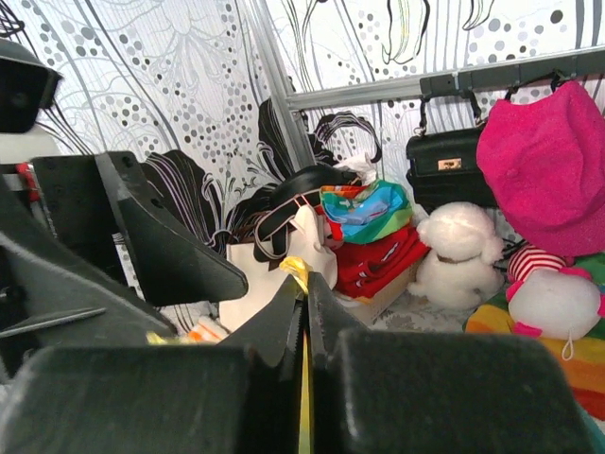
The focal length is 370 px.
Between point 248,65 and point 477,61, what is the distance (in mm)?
492

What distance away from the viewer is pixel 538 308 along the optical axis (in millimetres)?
561

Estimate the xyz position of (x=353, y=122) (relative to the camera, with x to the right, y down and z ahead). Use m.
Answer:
(0.112, -0.250, 0.837)

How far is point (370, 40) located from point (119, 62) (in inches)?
18.21

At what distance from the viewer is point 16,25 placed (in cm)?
54.1

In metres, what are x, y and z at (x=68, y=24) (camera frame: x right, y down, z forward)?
(-0.380, -0.335, 0.585)

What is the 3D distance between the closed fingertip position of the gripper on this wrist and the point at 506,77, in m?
0.560

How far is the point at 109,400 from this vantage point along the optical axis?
3.1 cm

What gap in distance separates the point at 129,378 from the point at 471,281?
744mm

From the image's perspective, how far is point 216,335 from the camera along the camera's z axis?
30.36 inches

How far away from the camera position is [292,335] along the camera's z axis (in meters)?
0.084

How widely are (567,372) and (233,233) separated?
27.25 inches

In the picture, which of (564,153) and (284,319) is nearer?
(284,319)

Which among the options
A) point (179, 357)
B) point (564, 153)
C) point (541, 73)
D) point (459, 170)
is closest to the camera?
point (179, 357)

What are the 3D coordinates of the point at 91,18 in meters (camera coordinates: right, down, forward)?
(-0.355, -0.357, 0.605)

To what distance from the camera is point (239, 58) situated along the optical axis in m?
0.823

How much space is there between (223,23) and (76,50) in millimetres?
310

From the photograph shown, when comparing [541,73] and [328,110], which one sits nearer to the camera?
[541,73]

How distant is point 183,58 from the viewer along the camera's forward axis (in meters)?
0.730

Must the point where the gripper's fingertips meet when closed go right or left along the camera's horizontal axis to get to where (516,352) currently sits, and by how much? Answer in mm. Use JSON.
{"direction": "right", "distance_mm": 20}

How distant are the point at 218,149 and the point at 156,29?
25.8 centimetres

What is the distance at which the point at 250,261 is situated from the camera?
0.822 m

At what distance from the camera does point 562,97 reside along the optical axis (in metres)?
0.459

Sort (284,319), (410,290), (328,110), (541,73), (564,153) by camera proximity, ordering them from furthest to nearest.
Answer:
(328,110) > (410,290) > (541,73) > (564,153) > (284,319)

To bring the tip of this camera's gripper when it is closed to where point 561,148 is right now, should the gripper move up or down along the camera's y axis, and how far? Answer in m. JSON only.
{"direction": "up", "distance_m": 0.122}

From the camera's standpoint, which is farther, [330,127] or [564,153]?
[330,127]

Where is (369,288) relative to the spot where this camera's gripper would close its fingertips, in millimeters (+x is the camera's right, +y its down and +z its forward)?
(121, 85, 536)
